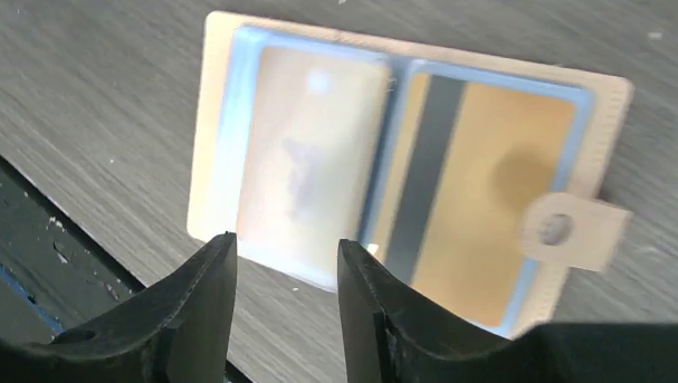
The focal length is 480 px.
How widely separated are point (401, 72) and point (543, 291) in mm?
95

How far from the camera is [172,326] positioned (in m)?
0.077

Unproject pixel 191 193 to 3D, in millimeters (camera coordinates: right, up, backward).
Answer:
(-70, -1, -223)

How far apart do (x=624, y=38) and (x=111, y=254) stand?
246 millimetres

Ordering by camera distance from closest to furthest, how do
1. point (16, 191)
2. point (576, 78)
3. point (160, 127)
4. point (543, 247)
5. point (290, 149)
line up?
point (543, 247) < point (576, 78) < point (290, 149) < point (160, 127) < point (16, 191)

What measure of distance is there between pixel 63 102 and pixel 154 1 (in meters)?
0.079

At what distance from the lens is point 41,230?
10.38 inches

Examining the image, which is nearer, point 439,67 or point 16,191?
point 439,67

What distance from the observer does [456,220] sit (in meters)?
0.183

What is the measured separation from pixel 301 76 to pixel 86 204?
146 mm

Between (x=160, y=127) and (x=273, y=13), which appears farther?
(x=160, y=127)

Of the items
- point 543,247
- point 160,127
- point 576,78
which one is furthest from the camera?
point 160,127

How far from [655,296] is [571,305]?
26 millimetres

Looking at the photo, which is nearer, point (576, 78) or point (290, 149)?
point (576, 78)

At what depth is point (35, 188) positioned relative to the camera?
0.265 meters

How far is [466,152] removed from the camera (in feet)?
0.582

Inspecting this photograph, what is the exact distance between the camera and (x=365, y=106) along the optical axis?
0.184 m

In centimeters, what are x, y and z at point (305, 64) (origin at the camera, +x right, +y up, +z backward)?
(-1.3, 5.0, -18.8)

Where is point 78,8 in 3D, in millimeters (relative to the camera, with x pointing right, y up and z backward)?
(-129, 91, -227)

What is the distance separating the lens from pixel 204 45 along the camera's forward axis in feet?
0.672

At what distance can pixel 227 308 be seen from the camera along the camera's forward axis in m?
0.131

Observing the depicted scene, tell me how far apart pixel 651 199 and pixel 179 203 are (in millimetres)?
191

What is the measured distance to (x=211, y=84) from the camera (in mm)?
207
